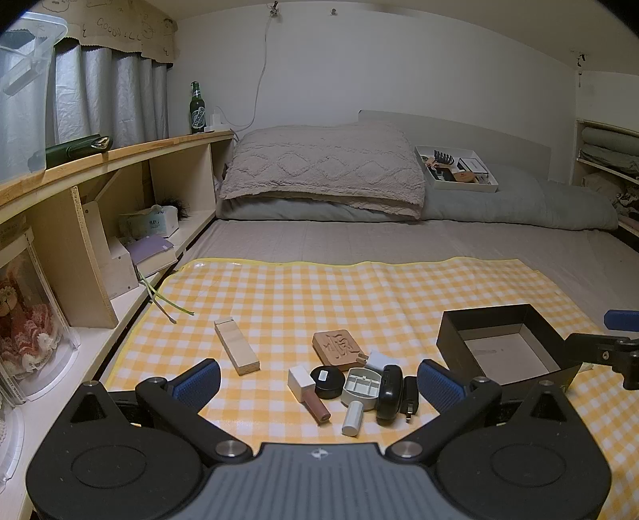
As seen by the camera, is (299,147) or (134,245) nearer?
(134,245)

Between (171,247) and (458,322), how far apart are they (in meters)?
0.609

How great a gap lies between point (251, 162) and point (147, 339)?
711 mm

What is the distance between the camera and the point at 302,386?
366 millimetres

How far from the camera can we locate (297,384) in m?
0.375

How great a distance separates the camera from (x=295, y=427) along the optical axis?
1.112 feet

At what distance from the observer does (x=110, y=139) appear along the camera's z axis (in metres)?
0.352

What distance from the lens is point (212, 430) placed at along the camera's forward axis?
67 mm

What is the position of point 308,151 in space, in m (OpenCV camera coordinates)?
(-0.036, -0.485, 0.948)

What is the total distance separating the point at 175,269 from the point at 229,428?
0.482m

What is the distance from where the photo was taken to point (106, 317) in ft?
1.361

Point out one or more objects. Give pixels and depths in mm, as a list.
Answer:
- checked mat (319, 288): 646 mm

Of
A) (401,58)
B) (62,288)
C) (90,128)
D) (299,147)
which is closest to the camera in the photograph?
(62,288)

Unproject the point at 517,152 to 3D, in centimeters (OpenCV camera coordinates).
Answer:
(108.4, -76.3, 122.8)

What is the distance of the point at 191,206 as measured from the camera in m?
1.003

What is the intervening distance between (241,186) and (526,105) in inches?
61.51

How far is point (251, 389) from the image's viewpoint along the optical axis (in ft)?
1.274

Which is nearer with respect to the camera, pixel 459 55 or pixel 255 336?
pixel 255 336
